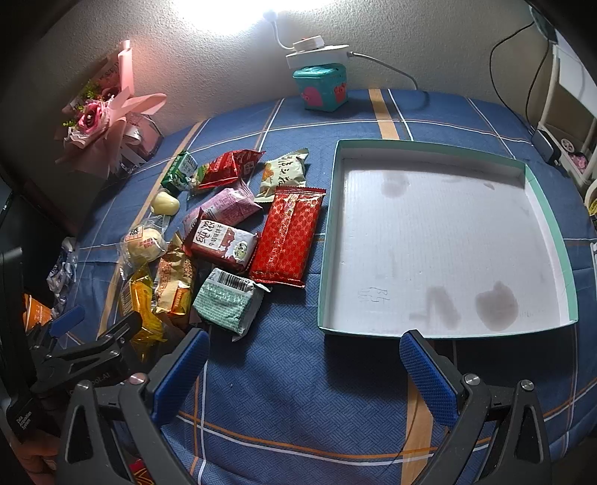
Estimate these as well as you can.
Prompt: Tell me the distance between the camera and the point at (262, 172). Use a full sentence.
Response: The z-distance from the camera to the point at (262, 172) is 31.0 centimeters.

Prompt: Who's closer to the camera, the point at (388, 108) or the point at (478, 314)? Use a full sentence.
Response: Comparing the point at (388, 108) with the point at (478, 314), the nearer to the camera is the point at (478, 314).

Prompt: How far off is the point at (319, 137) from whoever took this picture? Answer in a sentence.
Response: The distance between the camera and the point at (319, 137) comes out to 31.8 centimeters.

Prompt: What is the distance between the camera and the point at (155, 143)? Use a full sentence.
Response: The camera is separated from the point at (155, 143) by 48.1 centimeters.

